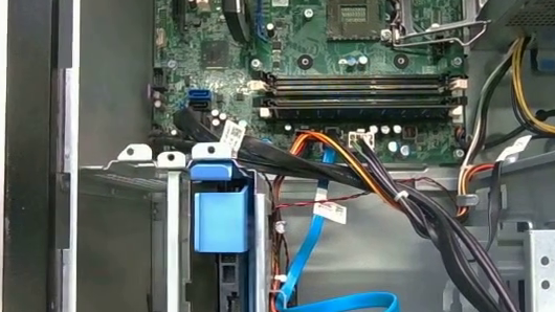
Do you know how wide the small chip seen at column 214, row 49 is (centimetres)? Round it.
Roughly 2 cm
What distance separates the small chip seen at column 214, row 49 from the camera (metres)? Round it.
Roughly 0.33 m
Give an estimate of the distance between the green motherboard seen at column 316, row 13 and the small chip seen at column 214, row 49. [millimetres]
Roughly 86 mm
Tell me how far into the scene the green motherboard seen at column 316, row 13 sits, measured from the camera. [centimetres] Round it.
Roughly 33 cm
